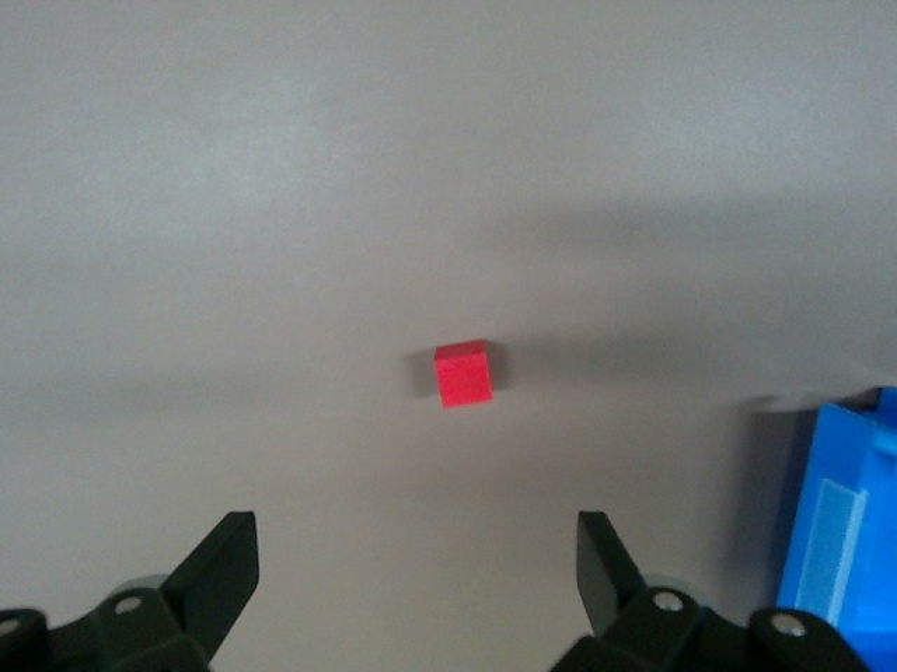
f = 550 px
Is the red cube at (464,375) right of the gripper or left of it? right
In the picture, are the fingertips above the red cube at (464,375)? no
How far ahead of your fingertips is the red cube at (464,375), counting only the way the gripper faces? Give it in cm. 20.2cm
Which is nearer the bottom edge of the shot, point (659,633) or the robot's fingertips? point (659,633)
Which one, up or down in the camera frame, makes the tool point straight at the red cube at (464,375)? up
